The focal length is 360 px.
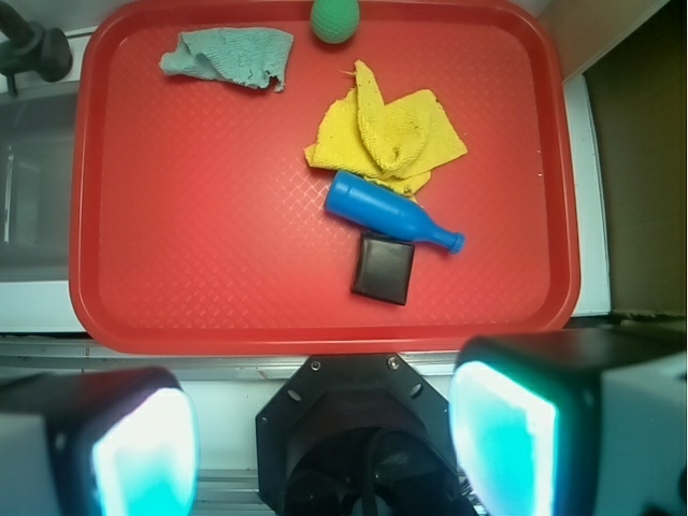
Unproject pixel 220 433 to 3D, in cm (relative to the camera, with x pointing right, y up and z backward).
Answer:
(-8.3, -13.3, -27.2)

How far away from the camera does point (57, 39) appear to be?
27.9 cm

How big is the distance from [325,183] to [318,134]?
1.48 inches

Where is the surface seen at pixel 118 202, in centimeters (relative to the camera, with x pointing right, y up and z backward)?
(-16.8, 4.9, -27.9)

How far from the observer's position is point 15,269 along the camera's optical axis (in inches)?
10.96

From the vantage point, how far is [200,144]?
0.285 m

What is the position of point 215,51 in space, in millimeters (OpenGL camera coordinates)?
(-89, 169, -274)

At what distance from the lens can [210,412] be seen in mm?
272

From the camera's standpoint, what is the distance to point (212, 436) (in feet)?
0.890

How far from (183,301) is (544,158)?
12.75 inches

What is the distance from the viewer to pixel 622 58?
0.269 m

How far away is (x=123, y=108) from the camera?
0.285m

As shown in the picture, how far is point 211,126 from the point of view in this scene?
0.287 m

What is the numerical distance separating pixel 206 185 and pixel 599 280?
34.7 centimetres

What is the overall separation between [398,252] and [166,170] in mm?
196

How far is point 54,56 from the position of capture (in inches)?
10.87

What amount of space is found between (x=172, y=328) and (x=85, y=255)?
89 mm

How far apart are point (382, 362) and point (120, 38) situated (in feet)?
1.150
